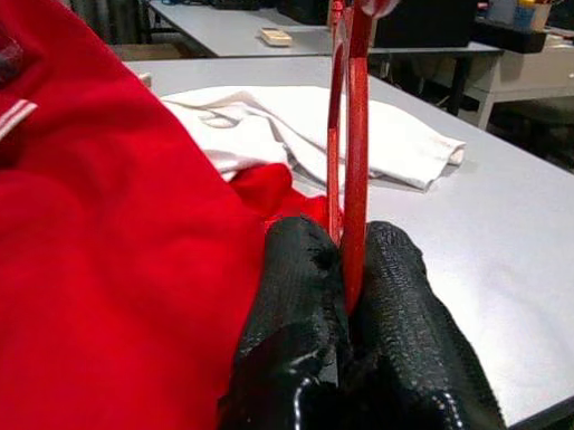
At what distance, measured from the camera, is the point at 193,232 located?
0.21 meters

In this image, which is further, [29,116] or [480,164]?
[480,164]

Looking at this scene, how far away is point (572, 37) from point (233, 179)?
1.19 meters

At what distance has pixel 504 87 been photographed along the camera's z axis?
3.552ft

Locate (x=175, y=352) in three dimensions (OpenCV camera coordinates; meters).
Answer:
(-0.040, 0.049, 0.165)

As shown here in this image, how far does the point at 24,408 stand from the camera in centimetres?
14.5

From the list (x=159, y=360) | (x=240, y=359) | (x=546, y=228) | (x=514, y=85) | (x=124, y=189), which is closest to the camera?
(x=240, y=359)

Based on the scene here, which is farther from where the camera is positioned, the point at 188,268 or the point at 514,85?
the point at 514,85

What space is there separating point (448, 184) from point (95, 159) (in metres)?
0.30

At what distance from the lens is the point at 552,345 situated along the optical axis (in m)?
0.24

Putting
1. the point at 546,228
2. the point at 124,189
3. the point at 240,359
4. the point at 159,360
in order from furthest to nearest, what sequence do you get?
the point at 546,228
the point at 124,189
the point at 159,360
the point at 240,359

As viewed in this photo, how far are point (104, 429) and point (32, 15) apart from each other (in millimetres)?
226

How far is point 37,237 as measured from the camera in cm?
19.6

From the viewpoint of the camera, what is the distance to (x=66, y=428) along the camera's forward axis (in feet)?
0.47

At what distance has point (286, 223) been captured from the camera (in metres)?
0.08

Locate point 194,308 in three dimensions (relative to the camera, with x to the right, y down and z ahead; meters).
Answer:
(-0.036, 0.036, 0.178)

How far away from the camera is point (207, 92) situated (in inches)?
17.47

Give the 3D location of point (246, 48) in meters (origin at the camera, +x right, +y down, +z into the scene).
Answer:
(-0.080, -0.324, 0.863)

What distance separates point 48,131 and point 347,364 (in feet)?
0.75

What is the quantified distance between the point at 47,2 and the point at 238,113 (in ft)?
0.64

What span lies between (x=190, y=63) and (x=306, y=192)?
48.4 centimetres

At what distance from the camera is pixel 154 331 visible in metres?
0.17
